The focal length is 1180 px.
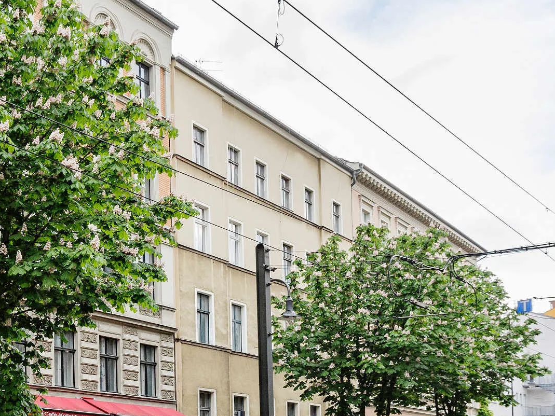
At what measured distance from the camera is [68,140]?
20857mm

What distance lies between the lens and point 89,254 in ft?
62.5

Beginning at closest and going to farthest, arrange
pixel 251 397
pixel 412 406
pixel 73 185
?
pixel 73 185 < pixel 251 397 < pixel 412 406

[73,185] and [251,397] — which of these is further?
[251,397]

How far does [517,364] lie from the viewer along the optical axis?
45.4m

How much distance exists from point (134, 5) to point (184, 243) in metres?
8.37

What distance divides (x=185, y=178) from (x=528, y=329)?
15.6 m

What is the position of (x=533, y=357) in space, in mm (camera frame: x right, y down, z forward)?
(9540, 5633, 45770)

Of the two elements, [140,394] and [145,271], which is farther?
[140,394]

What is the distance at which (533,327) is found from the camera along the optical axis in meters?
55.3

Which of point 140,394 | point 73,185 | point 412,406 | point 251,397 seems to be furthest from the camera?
point 412,406

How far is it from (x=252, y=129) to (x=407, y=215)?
20988 millimetres

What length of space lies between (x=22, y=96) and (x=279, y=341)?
65.0ft

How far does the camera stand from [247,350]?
148 ft

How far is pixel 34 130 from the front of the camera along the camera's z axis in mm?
20620

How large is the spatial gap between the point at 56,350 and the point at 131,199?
489 inches

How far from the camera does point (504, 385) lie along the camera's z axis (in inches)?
1816

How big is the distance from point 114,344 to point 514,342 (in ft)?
58.3

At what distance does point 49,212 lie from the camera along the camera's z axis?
2020 centimetres

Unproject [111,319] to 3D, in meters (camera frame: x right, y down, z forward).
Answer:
(-5.06, 3.41, 35.84)

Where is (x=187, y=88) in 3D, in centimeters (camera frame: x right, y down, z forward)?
(-324, -429, 4228)

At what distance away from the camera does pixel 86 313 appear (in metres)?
21.5
